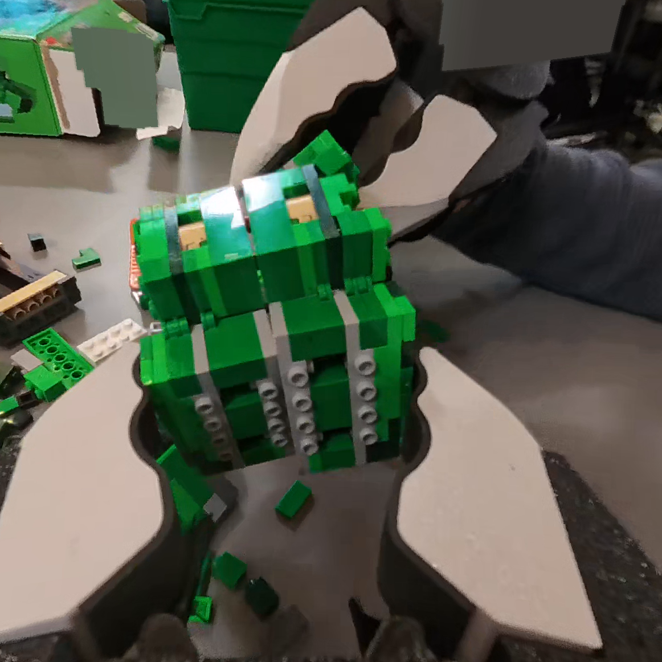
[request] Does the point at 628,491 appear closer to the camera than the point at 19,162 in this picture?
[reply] Yes.
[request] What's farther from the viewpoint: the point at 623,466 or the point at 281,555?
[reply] The point at 623,466.
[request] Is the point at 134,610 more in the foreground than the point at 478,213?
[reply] Yes.
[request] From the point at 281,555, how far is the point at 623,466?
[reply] 162 mm.
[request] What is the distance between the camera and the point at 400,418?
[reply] 125 mm.
